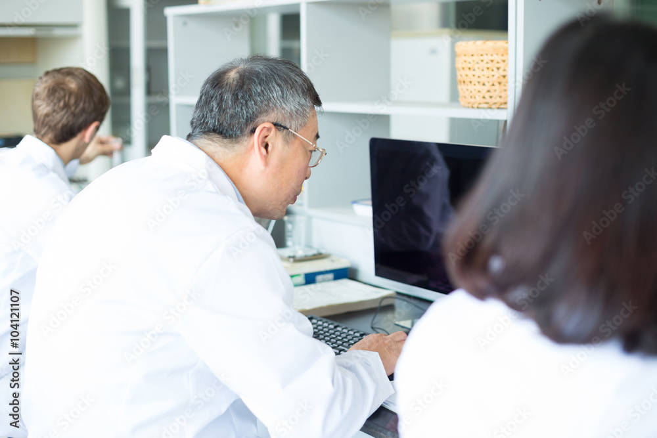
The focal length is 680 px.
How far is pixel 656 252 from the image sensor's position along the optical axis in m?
0.58

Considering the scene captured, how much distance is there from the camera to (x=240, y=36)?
2.63 meters

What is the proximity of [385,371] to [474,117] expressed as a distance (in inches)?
24.1

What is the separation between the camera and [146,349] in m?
1.11

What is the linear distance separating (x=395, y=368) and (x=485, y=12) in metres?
3.92

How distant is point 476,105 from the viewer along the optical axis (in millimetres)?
1591

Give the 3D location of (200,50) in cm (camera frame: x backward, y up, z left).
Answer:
(-257, 64, 49)

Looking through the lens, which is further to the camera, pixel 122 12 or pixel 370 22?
pixel 122 12

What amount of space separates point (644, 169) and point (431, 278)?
107cm

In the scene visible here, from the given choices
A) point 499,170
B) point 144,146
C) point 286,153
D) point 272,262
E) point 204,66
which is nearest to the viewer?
point 499,170

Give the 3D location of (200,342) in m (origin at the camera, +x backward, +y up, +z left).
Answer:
(-1.05, -0.19, 0.20)

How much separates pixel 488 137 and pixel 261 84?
1.93 meters

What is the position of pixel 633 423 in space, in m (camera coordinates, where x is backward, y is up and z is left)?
(-0.64, -0.19, -0.29)

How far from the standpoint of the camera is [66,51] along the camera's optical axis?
337 centimetres

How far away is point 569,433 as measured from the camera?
0.66 meters

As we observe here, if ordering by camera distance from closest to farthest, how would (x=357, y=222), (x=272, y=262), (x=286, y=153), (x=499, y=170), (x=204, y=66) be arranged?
1. (x=499, y=170)
2. (x=272, y=262)
3. (x=286, y=153)
4. (x=357, y=222)
5. (x=204, y=66)

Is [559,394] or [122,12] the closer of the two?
[559,394]

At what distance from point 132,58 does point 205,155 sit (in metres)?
2.37

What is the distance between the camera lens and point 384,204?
173 centimetres

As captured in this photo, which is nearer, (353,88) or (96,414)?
(96,414)

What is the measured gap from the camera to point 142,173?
119cm

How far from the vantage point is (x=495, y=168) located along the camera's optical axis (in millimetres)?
630

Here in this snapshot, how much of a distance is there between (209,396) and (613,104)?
827 mm
